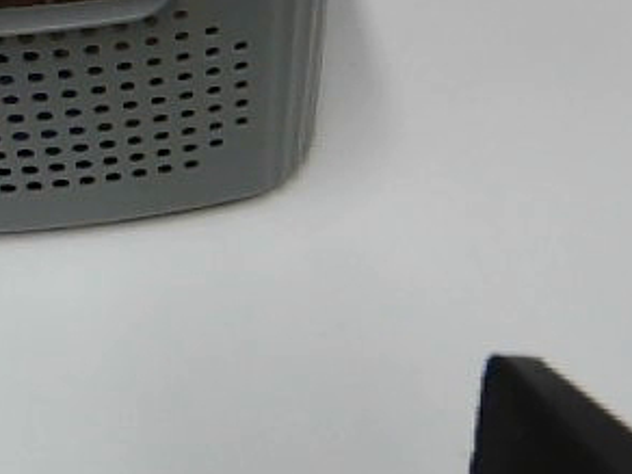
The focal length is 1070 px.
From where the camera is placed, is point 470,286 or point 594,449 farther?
point 470,286

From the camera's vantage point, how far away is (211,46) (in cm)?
36.9

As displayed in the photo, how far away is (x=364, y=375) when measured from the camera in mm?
416

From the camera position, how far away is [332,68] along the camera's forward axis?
50.9 centimetres

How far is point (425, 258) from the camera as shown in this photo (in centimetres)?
44.8

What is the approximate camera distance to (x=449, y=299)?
0.437m

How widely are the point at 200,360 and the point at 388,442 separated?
7.7 cm

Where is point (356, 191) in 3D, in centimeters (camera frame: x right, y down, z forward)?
(1.7, -2.0, 46.7)

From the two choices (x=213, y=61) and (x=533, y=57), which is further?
(x=533, y=57)

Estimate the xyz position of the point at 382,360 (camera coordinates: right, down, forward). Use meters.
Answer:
(0.025, 0.047, 0.420)

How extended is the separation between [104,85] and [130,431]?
0.422 ft

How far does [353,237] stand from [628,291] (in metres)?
0.109

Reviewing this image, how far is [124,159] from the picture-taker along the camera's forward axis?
41.0 cm

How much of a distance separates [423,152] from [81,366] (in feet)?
0.583

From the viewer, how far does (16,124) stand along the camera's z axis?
14.98 inches

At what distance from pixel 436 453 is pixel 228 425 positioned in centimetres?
7.5

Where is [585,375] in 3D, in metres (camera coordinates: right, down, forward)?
(0.100, 0.051, 0.420)

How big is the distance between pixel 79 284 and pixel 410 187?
0.486ft

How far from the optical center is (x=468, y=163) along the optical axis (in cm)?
47.8

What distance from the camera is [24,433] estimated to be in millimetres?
395

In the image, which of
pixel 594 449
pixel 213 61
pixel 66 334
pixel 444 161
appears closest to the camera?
pixel 594 449

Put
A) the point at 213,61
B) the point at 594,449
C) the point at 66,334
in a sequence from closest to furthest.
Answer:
the point at 594,449 → the point at 213,61 → the point at 66,334

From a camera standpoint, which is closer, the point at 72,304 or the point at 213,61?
the point at 213,61
